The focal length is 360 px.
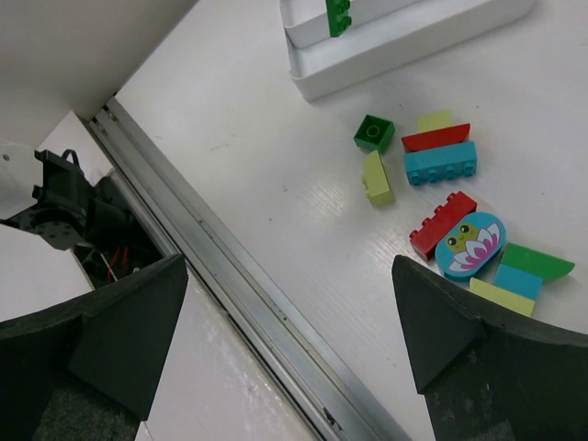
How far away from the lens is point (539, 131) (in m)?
0.34

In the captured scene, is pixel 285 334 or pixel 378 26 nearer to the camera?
pixel 285 334

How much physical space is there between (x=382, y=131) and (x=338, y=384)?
0.26 m

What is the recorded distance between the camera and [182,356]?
40.4 centimetres

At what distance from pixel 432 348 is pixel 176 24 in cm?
69.1

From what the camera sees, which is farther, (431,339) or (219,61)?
(219,61)

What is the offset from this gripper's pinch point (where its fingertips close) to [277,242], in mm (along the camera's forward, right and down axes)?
(259, -22, 8)

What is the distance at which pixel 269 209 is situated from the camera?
42.5cm

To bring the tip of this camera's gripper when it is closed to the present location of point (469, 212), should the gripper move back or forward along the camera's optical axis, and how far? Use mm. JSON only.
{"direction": "forward", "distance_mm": 162}

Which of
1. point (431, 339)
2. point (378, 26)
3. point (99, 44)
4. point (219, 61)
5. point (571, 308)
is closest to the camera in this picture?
point (431, 339)

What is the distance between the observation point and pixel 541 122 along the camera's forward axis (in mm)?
339

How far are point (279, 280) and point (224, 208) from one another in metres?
0.12

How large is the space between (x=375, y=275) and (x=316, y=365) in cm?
10.7

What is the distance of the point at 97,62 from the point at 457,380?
2.391 feet

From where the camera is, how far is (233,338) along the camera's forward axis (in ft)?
1.27

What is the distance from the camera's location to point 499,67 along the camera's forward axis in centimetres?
37.2

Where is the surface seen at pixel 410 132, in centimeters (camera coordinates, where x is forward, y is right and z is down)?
(38.7, 11.7, -9.2)

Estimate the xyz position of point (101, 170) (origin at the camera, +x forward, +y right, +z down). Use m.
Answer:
(0.557, -0.312, -0.074)

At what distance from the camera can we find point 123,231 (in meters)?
0.48

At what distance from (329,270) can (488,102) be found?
0.24 meters

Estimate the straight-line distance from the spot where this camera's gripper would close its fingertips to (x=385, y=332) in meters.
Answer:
0.22

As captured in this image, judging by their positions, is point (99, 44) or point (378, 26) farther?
point (99, 44)

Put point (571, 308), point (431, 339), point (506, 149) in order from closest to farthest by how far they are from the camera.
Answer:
point (431, 339), point (571, 308), point (506, 149)

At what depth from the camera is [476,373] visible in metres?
0.08

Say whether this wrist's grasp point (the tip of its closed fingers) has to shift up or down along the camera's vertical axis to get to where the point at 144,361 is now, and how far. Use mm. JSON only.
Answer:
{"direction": "down", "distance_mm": 26}

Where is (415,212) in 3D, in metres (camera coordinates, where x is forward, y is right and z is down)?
(0.359, 0.113, -0.005)

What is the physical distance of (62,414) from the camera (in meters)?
0.07
